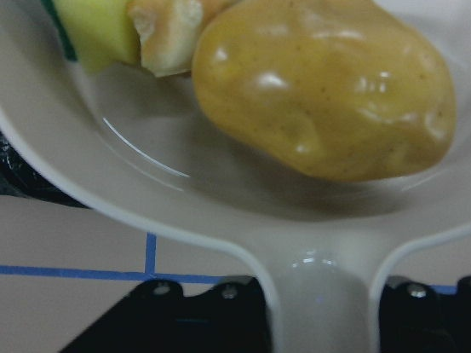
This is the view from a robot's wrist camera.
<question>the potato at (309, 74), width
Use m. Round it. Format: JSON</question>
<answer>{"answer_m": 0.10}</answer>
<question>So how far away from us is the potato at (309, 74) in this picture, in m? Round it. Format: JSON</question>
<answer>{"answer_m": 0.14}</answer>
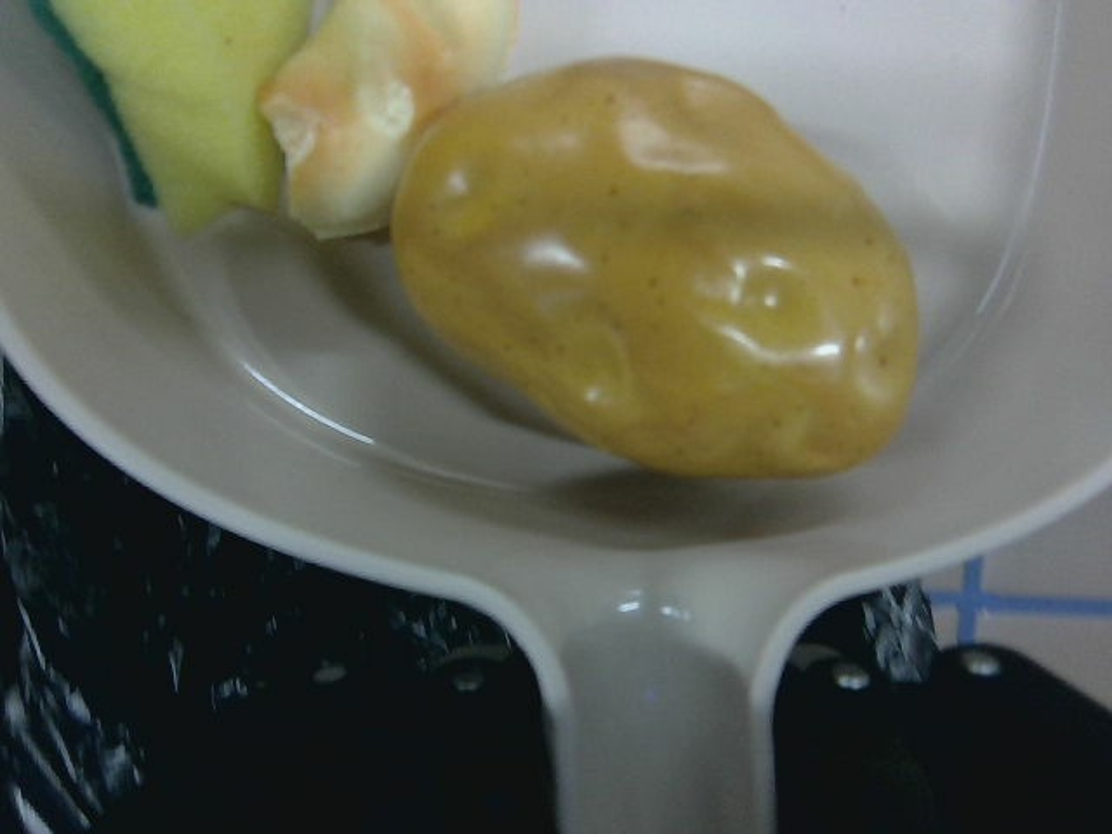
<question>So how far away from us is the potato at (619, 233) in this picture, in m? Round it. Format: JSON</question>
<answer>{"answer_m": 0.13}</answer>
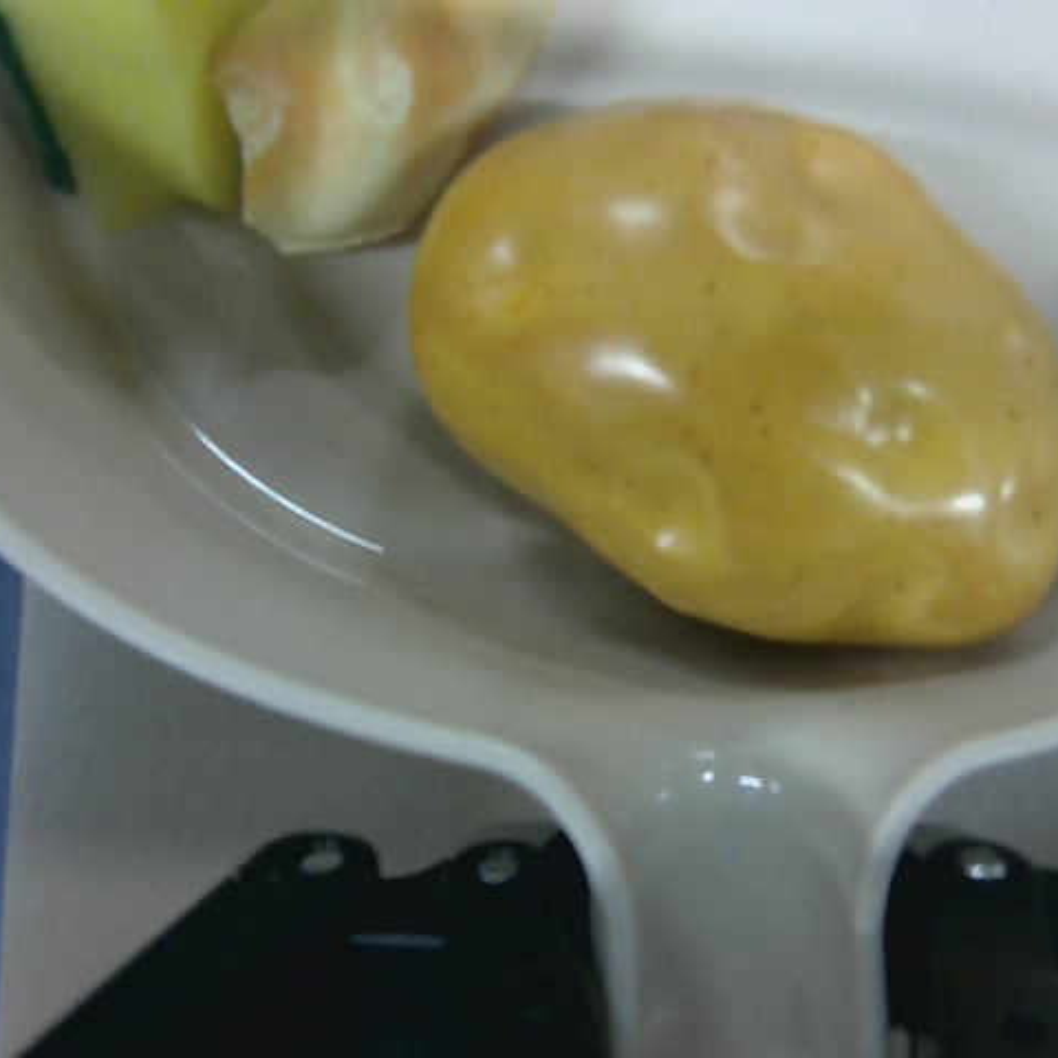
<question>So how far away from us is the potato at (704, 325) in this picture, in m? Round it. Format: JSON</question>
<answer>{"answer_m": 0.13}</answer>
